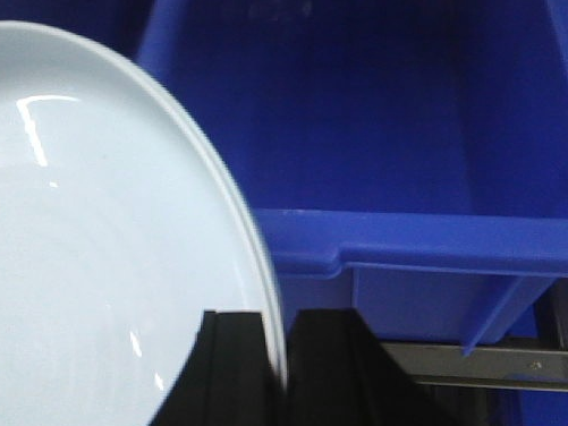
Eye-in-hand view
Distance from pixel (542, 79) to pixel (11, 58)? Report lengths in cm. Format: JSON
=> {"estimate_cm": 24.0}
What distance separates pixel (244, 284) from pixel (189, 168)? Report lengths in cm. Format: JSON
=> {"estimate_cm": 3.2}
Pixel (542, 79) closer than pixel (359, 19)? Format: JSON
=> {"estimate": true}
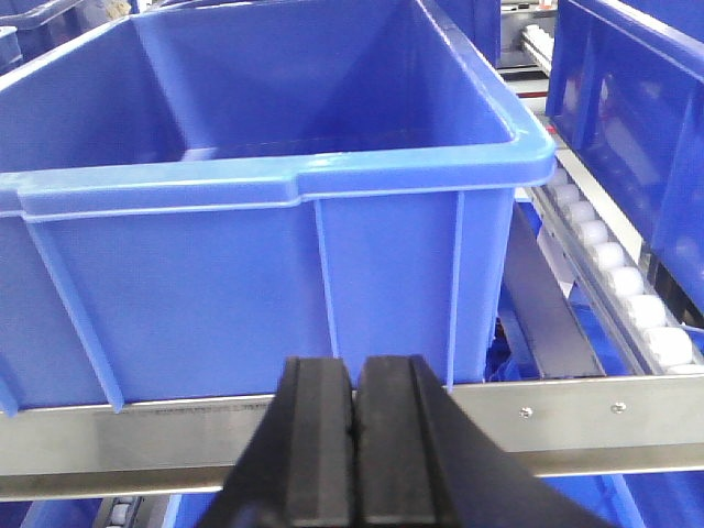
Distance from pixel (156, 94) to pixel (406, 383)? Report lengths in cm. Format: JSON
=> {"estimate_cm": 65.5}
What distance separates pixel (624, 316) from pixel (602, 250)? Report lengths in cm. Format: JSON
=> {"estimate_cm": 8.0}
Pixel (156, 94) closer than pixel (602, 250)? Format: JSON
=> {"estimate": false}
